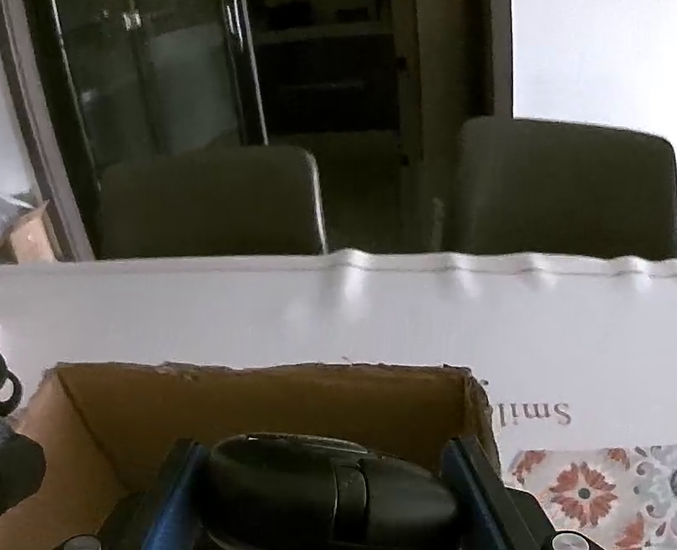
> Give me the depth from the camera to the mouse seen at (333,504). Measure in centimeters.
8.6
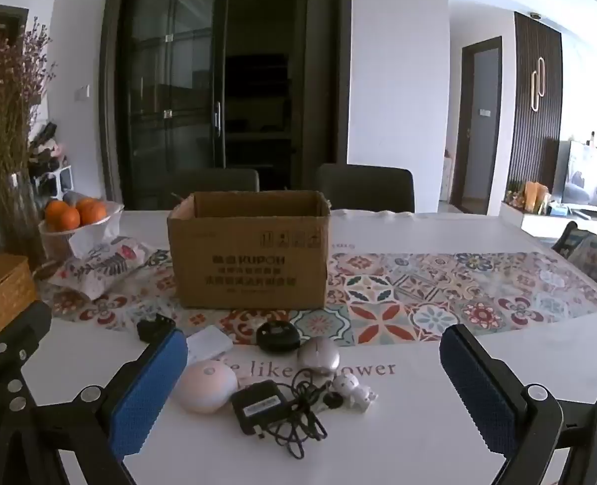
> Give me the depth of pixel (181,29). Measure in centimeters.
146.5
